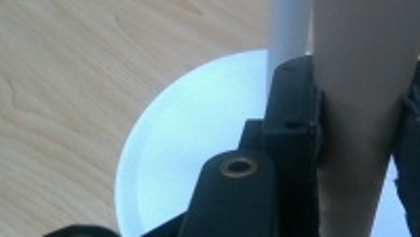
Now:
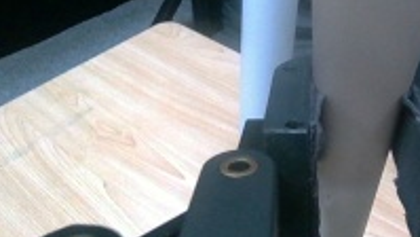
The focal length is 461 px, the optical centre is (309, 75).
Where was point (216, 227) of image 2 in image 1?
on the gripper
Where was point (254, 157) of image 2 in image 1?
on the gripper
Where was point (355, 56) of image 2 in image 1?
moved
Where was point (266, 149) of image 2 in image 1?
on the gripper
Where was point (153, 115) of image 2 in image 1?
out of view
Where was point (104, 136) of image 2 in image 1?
out of view
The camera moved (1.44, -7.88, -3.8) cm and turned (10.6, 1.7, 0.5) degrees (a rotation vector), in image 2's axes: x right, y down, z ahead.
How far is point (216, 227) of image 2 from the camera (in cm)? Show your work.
Match in image 1: it moves with the camera, so can't triangulate
Depth ≈ 5.8 cm
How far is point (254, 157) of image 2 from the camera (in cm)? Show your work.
Match in image 1: it moves with the camera, so can't triangulate
Depth ≈ 7.3 cm
